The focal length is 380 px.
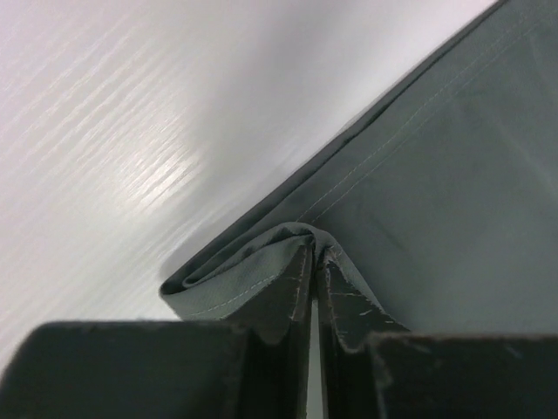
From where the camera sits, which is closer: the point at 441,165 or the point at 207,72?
the point at 207,72

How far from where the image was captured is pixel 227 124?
172 mm

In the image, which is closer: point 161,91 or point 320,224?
point 161,91

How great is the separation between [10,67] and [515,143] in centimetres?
23.6

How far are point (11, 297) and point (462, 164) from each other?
230mm

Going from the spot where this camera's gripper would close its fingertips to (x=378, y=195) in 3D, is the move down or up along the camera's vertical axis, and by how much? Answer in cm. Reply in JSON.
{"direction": "up", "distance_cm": 2.6}

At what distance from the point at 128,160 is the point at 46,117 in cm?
3.5

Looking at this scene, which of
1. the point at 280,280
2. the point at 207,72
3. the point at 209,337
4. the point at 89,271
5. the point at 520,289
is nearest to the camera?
the point at 209,337

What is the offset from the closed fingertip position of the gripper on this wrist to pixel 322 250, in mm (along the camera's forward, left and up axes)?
(33, -8, 0)

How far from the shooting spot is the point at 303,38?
6.51 inches

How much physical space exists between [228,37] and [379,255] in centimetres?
12.9

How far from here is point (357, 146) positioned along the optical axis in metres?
0.180

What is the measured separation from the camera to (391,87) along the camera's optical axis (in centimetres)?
17.5

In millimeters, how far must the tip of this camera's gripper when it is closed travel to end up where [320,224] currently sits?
44

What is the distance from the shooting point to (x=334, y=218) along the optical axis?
0.190 meters

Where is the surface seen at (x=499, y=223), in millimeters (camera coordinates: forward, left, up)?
(202, -124, -8)

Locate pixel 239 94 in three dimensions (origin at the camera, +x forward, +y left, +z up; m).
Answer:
(0.169, 0.017, 0.051)

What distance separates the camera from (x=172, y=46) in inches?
6.35

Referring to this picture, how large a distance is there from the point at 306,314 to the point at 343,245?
115 mm

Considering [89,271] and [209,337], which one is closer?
[209,337]

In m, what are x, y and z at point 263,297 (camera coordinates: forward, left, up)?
(0.095, 0.004, -0.022)

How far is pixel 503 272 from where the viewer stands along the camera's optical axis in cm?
21.1

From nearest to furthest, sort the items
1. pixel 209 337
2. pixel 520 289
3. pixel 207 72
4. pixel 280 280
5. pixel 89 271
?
pixel 209 337 → pixel 280 280 → pixel 207 72 → pixel 89 271 → pixel 520 289

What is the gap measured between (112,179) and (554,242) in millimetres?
242

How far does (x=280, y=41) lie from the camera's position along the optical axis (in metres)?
0.165

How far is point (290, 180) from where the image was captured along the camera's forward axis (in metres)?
0.183

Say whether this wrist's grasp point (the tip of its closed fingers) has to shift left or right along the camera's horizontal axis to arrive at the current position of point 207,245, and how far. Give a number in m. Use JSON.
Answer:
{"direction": "left", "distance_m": 0.048}
